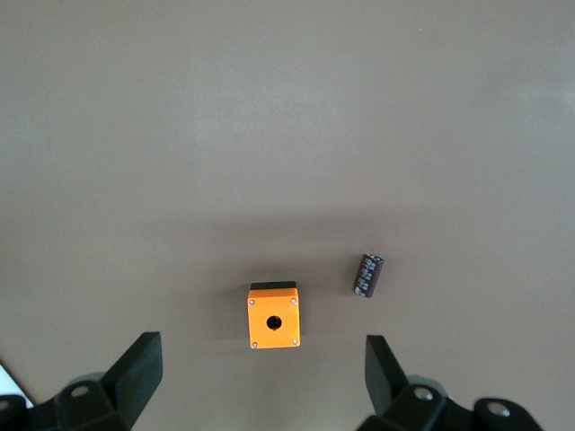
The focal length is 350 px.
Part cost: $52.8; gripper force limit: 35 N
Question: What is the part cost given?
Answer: $52.8

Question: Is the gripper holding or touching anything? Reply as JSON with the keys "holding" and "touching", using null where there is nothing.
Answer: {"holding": null, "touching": null}

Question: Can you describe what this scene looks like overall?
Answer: Two small objects sit on a plain greyish surface: an orange and black box with a dark round hole in its face, and a dark cylinder with light markings to its right. Two black gripper fingers reach in from the bottom left and bottom right.

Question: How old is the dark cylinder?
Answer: The photo can't show how old it is, so I can't tell.

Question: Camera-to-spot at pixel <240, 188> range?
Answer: 0.524 m.

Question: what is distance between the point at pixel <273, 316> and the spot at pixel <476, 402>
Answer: 0.427 m.

